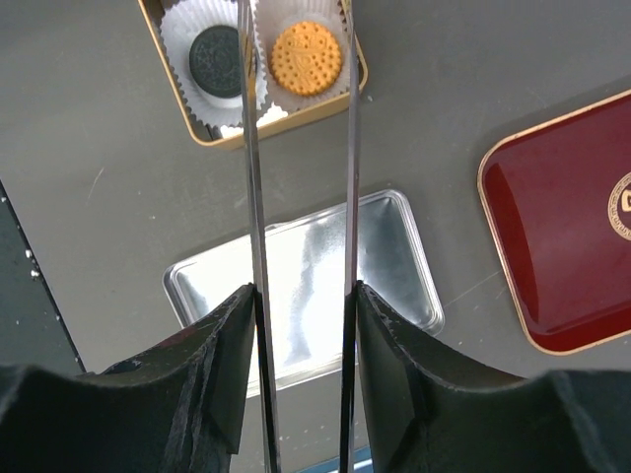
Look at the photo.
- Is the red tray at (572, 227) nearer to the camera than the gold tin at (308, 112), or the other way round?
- the gold tin
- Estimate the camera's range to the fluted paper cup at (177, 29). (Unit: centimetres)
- 24.8 cm
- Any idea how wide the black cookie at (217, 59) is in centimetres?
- 3.3 cm
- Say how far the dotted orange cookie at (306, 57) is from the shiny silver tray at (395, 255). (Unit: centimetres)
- 15.5 cm
